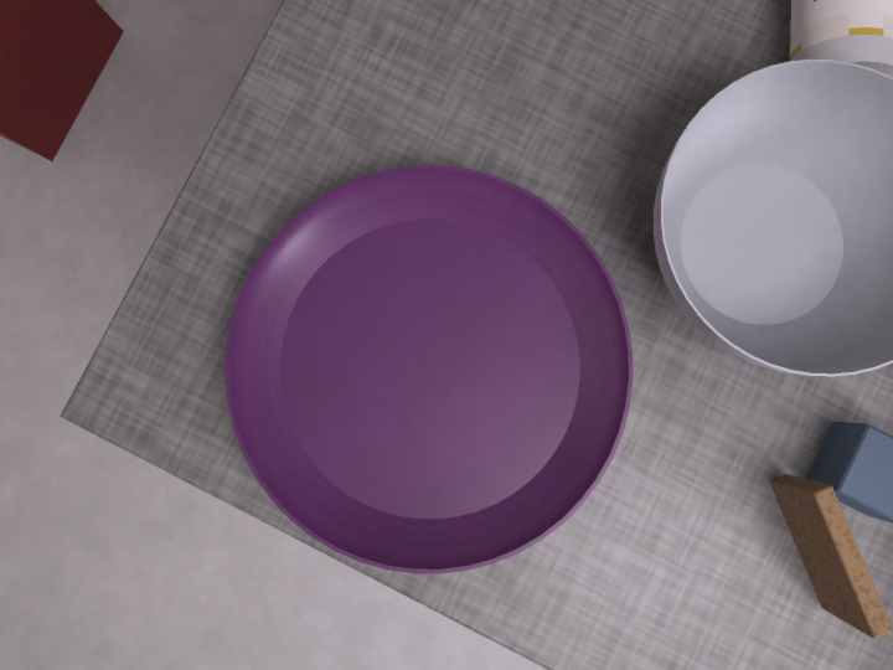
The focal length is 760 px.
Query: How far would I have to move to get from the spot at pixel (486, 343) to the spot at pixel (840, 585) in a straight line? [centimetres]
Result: 23.2
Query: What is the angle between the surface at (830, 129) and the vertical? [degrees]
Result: 28
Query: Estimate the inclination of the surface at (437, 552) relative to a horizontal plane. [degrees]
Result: 43
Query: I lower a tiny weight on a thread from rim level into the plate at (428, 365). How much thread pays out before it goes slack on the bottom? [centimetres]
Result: 2.2
